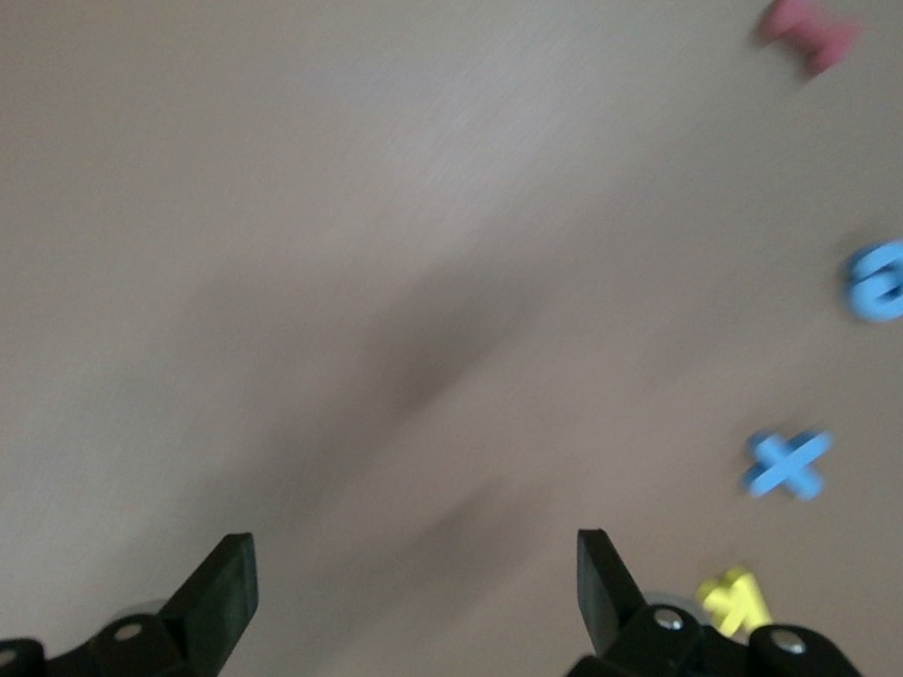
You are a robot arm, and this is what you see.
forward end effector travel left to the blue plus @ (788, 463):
7 cm
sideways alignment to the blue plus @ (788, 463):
Right: 15 cm
